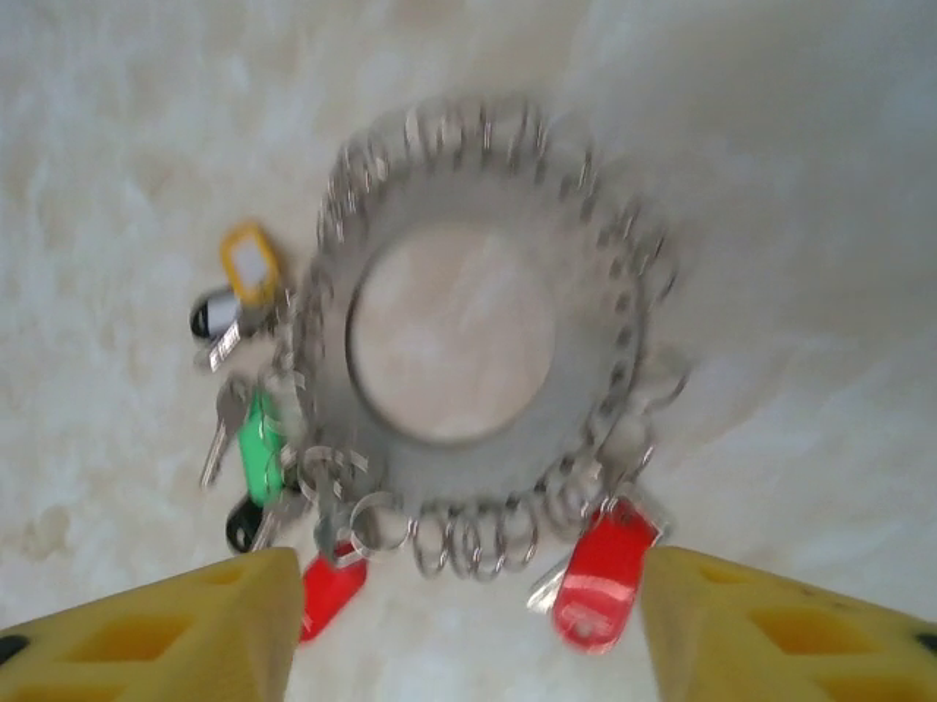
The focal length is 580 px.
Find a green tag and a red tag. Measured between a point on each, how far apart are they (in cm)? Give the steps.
Green tag: at (258, 438), depth ≈ 24.0 cm
Red tag: at (600, 584), depth ≈ 17.7 cm
Difference across the image ≈ 13.4 cm
Depth difference = 24.0 - 17.7 = 6.3 cm
Distance = sqrt(difference across the image^2 + depth difference^2) = sqrt(13.4^2 + 6.3^2) = 14.8 cm
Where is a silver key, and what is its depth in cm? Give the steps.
Pixel: (232, 402)
Edges: (212, 483), (239, 376)
Size in pixels = sqrt((239 - 212)^2 + (483 - 376)^2) = 110 px
Real size ≈ 5.0 cm
Distance from the camera = focal length * real size / size in pixels = 580 * 5.0 / 110 = 26.4 cm
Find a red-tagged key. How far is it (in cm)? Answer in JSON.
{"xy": [330, 585], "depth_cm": 22.0}
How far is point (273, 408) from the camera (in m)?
0.25
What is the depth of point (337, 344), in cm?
23.5
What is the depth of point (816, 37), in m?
0.17
